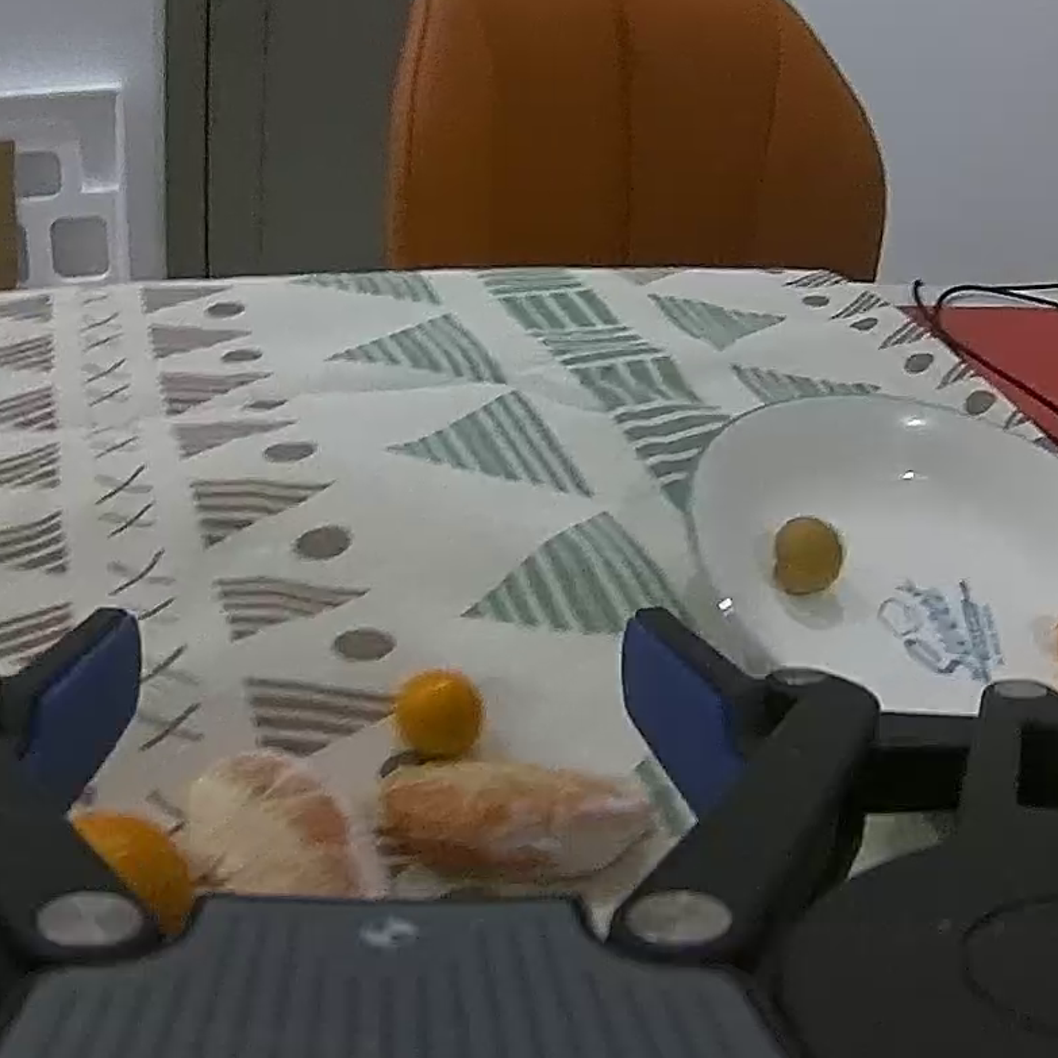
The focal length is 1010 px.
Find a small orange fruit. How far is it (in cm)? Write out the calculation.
Position in the image: (438, 708)
Opposite edges: (393, 714), (483, 714)
Size in the image = 483 - 393 = 90 px
Physical size ≈ 2.4 cm
Depth = focal length × physical size / size in the image = 1010 × 2.4 / 90 = 26.9 cm
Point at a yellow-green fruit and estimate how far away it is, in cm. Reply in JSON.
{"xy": [805, 549], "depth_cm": 31.7}
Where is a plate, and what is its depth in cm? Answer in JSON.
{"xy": [972, 537], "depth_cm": 34.6}
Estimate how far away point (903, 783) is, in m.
0.087
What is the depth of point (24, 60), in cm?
150.3
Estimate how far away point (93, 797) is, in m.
0.240
